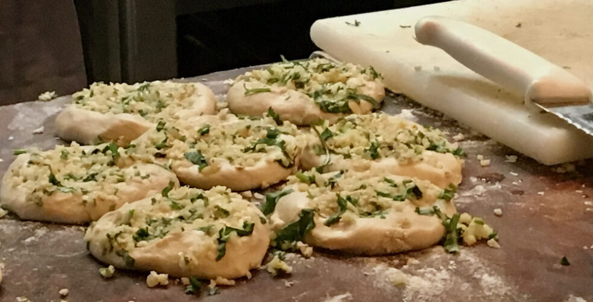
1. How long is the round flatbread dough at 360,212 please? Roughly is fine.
11 centimetres
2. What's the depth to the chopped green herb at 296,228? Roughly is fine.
73 centimetres
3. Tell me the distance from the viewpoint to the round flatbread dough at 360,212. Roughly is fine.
73 centimetres
